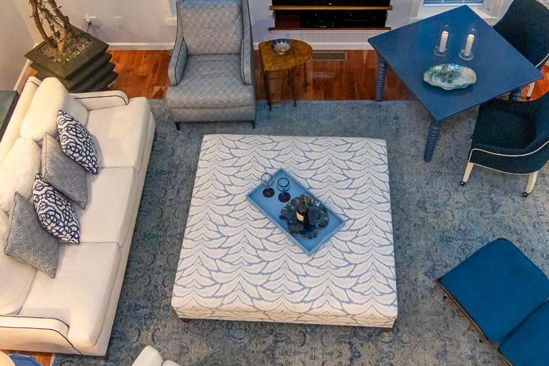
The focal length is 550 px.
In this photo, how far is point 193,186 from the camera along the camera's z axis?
435 centimetres

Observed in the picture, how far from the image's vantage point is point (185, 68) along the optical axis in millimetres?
4823

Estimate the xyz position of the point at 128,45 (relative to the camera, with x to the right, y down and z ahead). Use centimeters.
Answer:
(-153, -145, 576)

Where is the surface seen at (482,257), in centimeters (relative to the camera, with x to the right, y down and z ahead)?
(137, 48, 362)

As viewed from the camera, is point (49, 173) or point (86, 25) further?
point (86, 25)

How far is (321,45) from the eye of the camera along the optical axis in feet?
18.3

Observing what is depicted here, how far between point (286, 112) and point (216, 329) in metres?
2.07

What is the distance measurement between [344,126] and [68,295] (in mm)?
2636

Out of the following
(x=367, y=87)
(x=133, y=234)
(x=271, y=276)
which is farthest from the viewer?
(x=367, y=87)

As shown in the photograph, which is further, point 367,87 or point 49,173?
point 367,87

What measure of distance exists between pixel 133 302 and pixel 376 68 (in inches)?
124

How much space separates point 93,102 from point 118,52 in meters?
1.49

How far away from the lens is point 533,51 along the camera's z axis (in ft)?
14.8

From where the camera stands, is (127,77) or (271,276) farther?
(127,77)

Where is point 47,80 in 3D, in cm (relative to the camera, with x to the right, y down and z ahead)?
(-172, -78, 420)

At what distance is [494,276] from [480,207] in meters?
0.95

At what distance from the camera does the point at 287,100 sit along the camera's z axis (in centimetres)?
517

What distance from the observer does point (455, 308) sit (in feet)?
12.8

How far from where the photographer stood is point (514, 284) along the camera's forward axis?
3494 millimetres

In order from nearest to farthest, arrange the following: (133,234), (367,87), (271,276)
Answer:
(271,276) < (133,234) < (367,87)

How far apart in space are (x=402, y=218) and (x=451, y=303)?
2.43 ft

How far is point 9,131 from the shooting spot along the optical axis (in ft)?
13.3

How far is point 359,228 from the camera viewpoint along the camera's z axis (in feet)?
12.6
